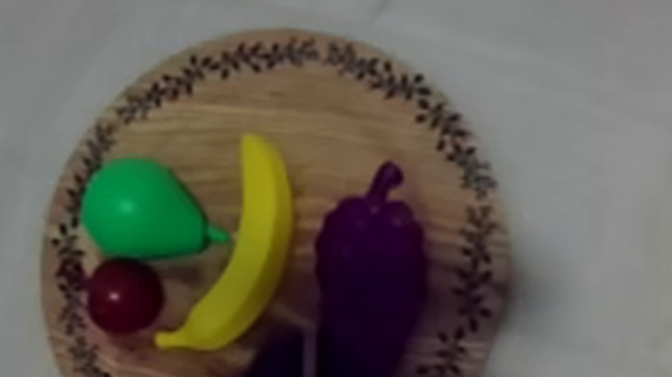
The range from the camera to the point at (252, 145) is 45.1 cm.
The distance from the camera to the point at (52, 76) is 51.3 cm.
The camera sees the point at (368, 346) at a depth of 39.0 cm.
